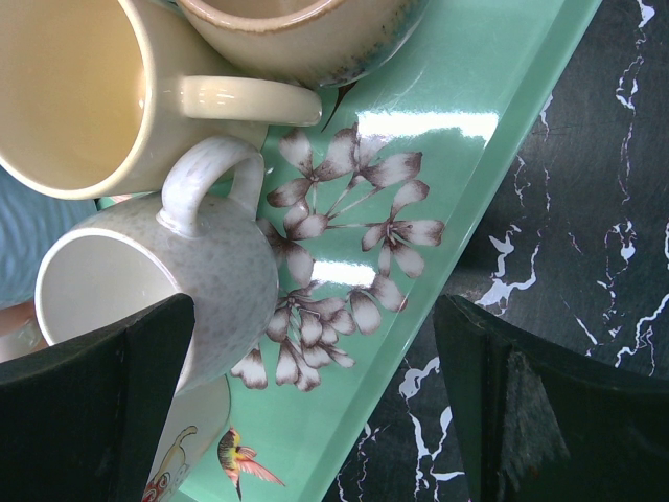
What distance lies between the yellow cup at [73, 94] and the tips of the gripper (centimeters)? ~14.7 centimeters
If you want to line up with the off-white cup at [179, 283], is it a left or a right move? Left
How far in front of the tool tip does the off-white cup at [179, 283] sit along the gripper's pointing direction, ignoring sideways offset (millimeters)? ~6 millimeters
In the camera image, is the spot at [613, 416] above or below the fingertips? Below
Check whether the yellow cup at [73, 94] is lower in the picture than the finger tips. No
